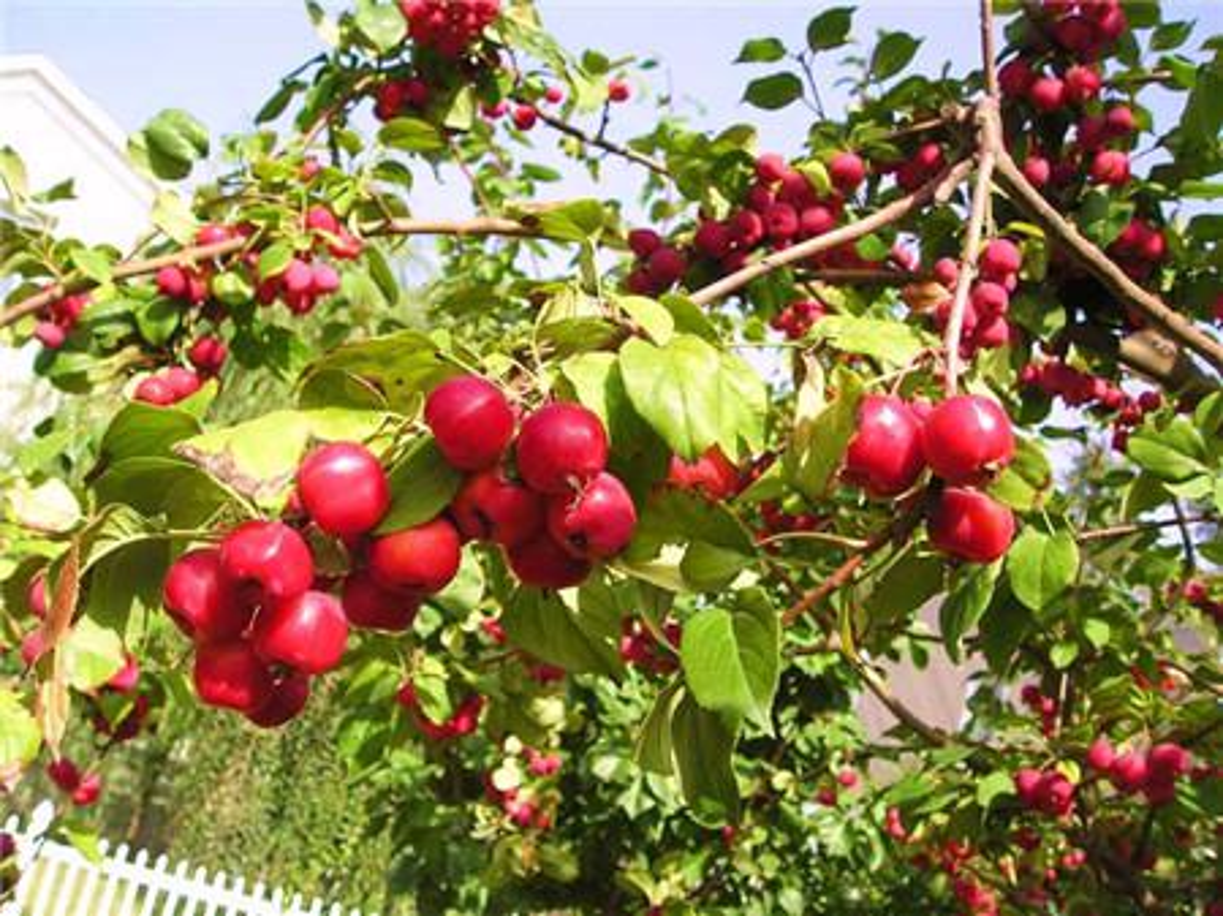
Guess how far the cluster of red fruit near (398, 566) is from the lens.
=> 0.563 m, roughly.
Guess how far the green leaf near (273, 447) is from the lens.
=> 0.569 m, roughly.
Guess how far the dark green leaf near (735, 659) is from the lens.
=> 0.596 m, roughly.
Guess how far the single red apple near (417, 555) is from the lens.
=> 0.562 m, roughly.
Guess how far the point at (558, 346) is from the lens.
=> 0.605 m, roughly.
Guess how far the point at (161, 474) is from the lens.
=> 0.586 m, roughly.
